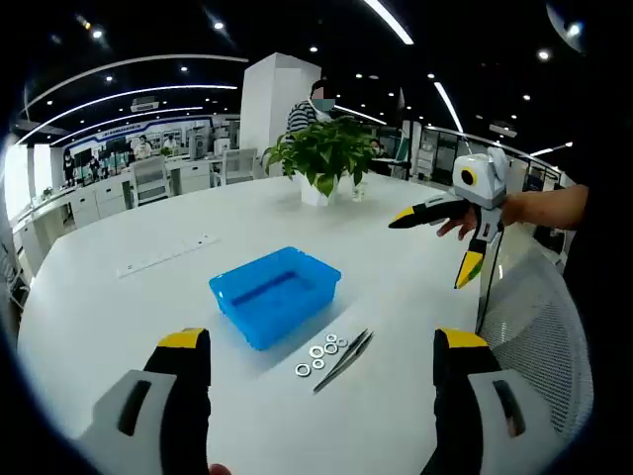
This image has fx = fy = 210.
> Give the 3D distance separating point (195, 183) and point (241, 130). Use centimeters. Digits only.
165.1
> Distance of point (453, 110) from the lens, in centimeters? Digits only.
378.3
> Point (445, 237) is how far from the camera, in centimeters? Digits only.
61.1
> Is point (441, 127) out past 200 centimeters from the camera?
Yep.
